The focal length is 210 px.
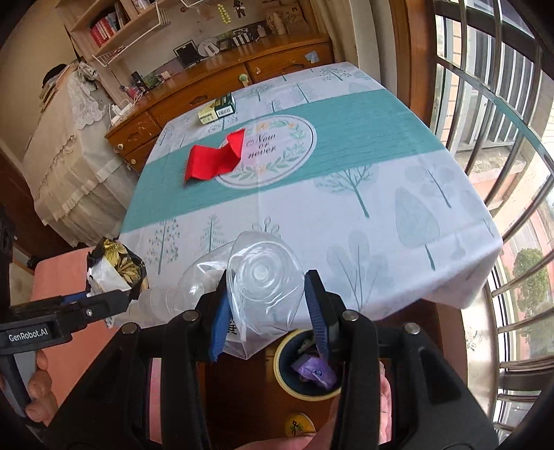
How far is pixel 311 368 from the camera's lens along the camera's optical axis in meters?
0.536

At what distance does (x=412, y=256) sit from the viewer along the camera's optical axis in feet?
0.668

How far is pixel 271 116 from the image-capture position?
44.6cm

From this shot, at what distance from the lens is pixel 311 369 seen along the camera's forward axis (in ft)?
1.752

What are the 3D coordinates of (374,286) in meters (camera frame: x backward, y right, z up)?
(-0.203, 0.112, -0.077)

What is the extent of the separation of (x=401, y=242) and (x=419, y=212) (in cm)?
5.3

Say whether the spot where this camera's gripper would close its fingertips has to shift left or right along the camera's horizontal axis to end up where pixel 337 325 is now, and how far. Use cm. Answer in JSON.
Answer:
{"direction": "right", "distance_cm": 2.4}

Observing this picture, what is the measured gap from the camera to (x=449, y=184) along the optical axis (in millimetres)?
227

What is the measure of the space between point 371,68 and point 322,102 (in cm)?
40.1

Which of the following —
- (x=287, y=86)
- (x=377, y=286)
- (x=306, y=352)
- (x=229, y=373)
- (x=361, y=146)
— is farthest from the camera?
(x=229, y=373)

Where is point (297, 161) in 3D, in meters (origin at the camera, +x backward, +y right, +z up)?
(-0.341, 0.042, 0.090)

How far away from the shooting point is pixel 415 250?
0.676ft

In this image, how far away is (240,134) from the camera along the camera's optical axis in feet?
1.291

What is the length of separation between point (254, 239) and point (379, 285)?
152 millimetres

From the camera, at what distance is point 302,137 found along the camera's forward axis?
372 millimetres

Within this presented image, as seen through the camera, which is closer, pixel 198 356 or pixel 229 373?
pixel 198 356

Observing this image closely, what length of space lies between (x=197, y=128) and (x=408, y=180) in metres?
0.536

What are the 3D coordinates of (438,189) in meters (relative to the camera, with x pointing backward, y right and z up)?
(-0.231, 0.236, 0.038)

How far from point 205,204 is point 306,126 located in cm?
24.1

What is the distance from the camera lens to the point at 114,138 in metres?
0.896

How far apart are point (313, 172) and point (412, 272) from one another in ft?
0.657

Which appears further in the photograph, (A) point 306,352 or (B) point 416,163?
(A) point 306,352

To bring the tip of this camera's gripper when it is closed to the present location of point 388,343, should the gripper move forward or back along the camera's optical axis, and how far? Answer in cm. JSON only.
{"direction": "back", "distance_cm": 6.7}

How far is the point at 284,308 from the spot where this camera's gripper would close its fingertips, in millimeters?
25

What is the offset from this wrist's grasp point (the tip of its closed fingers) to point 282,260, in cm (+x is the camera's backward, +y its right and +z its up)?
(-1.0, 0.6, 0.7)

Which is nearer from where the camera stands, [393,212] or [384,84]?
[393,212]

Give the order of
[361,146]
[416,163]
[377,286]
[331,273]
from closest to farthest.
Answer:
1. [377,286]
2. [331,273]
3. [416,163]
4. [361,146]
